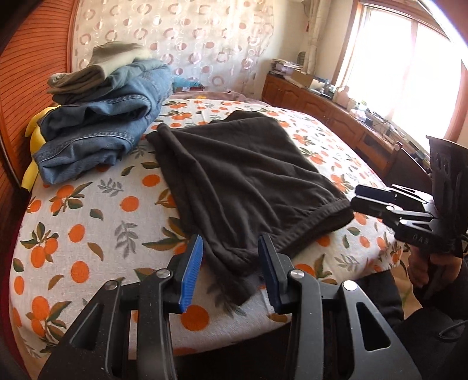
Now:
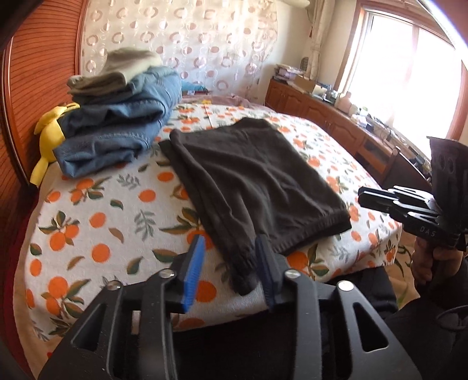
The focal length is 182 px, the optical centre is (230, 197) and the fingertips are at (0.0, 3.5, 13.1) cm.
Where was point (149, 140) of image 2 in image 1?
[134, 139]
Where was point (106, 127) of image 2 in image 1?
[86, 127]
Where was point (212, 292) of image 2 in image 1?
[204, 319]
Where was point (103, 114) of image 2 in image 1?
[82, 113]
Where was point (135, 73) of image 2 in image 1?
[117, 66]
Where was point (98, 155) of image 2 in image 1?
[78, 158]
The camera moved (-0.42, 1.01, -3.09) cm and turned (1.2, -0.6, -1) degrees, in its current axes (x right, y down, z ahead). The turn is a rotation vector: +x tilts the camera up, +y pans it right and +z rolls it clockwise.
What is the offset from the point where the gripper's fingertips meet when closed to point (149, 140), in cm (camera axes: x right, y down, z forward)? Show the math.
Same point in image 1: (134, 139)
Lens distortion: too large to triangulate
Estimated depth: about 24.7 cm
Right of the camera: about -12.2 cm
Down from the camera: about -8.7 cm
From the fingertips = (right, down, depth) - fingertips = (-12.2, -8.7, 24.7) - (0.0, 3.5, 13.1) = (-12.2, -12.2, 11.6) cm
Between the fingers? no
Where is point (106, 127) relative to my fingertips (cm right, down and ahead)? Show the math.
Same point in image 1: (86, 127)
Lens distortion: too large to triangulate
Estimated depth: about 20.0 cm
Right of the camera: about -17.7 cm
Down from the camera: about -10.1 cm
From the fingertips = (right, down, depth) - fingertips = (-17.7, -10.1, 20.0) - (0.0, 3.5, 13.1) = (-17.7, -13.6, 6.9) cm
Between the fingers? no
